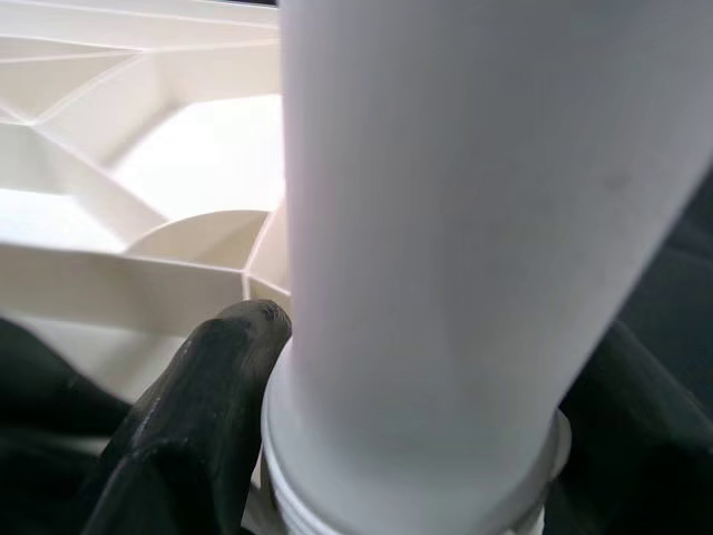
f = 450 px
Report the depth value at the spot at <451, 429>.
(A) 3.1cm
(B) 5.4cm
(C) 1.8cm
B
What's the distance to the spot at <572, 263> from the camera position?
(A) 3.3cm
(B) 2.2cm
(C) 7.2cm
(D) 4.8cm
D
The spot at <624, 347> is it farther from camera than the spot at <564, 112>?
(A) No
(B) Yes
B
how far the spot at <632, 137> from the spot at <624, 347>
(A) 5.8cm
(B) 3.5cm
B
